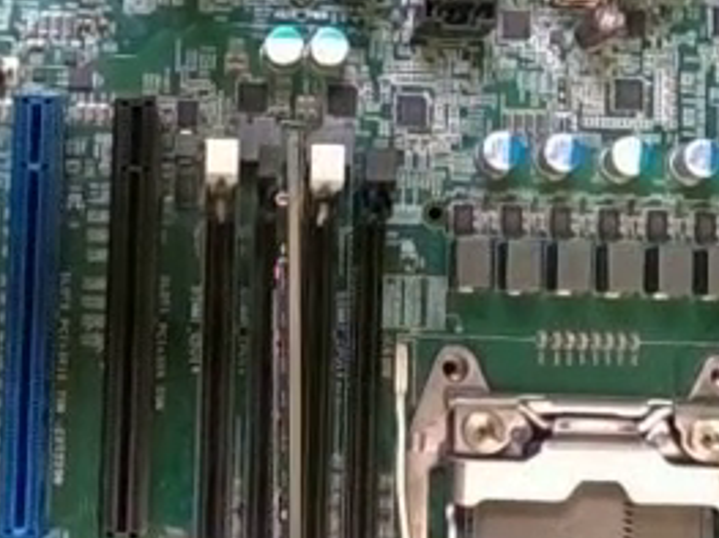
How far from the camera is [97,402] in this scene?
0.22 m

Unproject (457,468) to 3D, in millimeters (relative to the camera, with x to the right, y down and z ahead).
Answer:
(19, 40, 220)

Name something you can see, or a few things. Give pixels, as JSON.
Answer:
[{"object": "ram", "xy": [299, 446]}]

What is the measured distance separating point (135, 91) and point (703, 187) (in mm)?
121

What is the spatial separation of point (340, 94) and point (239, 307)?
5.0 cm

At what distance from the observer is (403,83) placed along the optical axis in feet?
0.76

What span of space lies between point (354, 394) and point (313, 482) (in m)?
0.02

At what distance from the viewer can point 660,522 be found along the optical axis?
23.0cm

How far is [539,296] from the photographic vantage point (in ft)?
0.76

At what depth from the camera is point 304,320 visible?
0.727ft

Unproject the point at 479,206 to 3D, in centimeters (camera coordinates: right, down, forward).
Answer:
(2.4, -1.3, 23.2)

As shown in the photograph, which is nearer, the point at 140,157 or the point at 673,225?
the point at 140,157

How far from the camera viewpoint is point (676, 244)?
23.1 centimetres

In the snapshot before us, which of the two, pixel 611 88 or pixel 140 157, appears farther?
pixel 611 88

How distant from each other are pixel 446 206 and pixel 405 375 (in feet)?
0.13

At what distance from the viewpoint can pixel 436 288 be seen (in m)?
0.23

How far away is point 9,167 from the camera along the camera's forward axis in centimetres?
21.9
